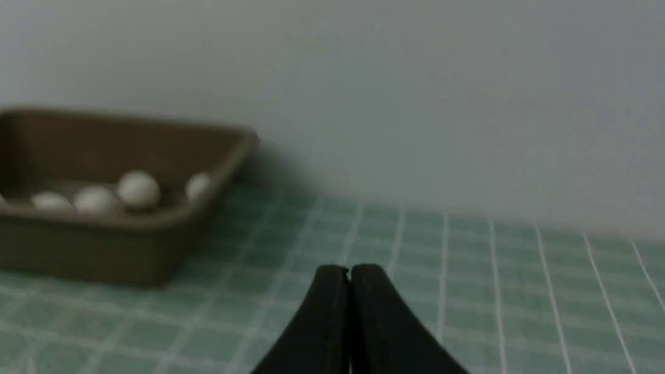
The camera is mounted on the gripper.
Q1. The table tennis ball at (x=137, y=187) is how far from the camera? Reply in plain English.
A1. The camera sees the table tennis ball at (x=137, y=187) at a depth of 0.582m.

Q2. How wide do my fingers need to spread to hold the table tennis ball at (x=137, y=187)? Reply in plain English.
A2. Width-wise, the table tennis ball at (x=137, y=187) comes in at 0.042m.

